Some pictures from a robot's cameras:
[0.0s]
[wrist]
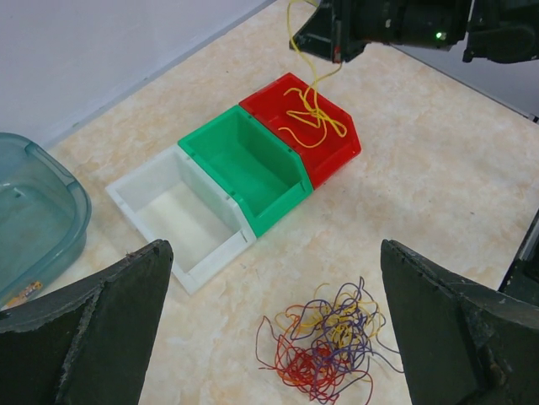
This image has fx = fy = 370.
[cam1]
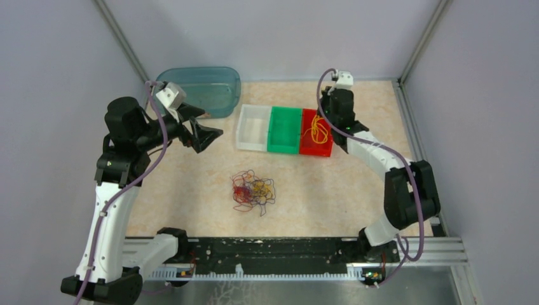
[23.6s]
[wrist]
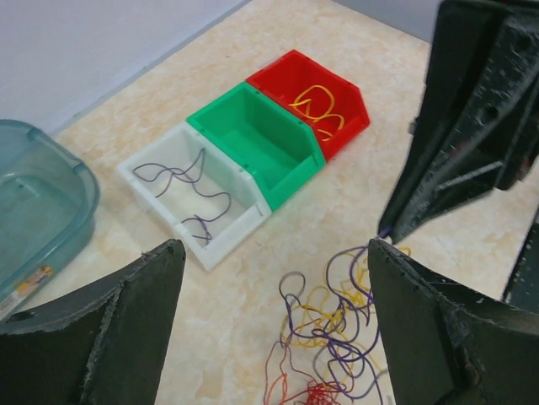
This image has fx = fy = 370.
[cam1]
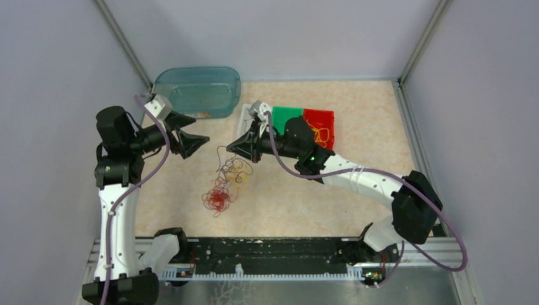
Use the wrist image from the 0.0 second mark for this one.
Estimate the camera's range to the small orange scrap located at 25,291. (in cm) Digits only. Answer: 45.5
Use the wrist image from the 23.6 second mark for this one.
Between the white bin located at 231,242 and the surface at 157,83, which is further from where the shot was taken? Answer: surface at 157,83
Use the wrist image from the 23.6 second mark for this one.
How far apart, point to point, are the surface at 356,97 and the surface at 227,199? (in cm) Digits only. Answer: 26.5
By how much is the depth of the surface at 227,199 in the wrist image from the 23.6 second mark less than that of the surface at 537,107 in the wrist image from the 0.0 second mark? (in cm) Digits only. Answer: 20.6
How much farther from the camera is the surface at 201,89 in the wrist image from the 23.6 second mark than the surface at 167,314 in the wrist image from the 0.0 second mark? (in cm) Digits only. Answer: 18.7
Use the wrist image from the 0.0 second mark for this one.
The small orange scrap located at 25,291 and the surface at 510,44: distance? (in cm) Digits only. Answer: 60.2
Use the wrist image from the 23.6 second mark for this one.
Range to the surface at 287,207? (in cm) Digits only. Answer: 55.1
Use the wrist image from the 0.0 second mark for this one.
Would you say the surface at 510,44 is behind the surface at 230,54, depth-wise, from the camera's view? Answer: No
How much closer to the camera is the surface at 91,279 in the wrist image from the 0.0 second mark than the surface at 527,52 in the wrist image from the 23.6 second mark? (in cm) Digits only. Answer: 5.9
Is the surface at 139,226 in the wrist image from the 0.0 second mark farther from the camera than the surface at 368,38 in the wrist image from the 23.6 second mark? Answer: No
